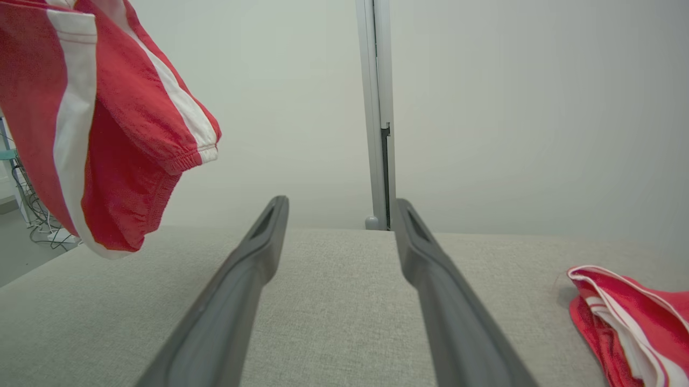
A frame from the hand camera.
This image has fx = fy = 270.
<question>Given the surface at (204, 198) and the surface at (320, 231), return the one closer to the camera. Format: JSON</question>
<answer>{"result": "surface at (320, 231)"}</answer>
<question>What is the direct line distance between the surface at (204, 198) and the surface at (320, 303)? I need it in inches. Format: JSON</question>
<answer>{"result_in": 29.1}</answer>
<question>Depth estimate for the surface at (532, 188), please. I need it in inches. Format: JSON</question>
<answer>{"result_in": 23.8}</answer>
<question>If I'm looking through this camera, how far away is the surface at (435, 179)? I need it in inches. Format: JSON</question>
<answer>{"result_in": 25.9}</answer>
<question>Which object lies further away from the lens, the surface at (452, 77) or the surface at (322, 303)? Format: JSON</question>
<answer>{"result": "surface at (452, 77)"}</answer>
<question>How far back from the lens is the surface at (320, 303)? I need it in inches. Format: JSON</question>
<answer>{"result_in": 11.6}</answer>
